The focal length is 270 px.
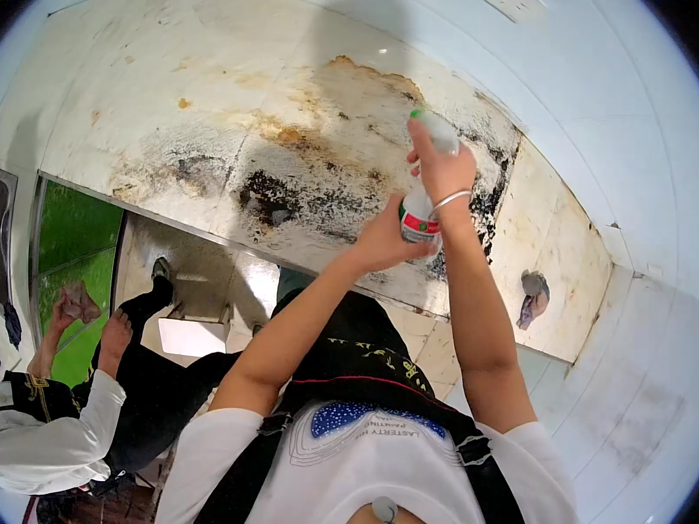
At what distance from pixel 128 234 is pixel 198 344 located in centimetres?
72.7

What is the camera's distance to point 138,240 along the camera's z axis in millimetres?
1069

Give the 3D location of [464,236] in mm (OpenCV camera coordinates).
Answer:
(130, -30, 284)

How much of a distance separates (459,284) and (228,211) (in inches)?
16.82

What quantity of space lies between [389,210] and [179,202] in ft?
1.330

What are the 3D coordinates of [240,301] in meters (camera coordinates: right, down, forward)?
(-0.553, 0.198, 1.277)

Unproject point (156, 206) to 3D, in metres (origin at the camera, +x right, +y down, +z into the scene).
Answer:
(-0.391, -0.121, 0.438)

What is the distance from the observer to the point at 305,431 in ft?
0.711

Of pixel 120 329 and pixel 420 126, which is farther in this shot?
pixel 120 329

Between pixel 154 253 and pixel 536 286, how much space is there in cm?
159.8

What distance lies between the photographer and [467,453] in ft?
0.608

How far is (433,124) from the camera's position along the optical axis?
10.87 inches

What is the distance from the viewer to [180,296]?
1.201 metres

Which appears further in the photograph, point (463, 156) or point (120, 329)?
point (120, 329)

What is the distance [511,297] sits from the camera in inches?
28.05

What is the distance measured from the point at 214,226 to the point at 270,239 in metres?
0.118

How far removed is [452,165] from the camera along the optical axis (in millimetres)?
275

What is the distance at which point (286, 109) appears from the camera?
0.463m

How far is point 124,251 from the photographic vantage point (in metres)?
1.065

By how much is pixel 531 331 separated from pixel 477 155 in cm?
64.2
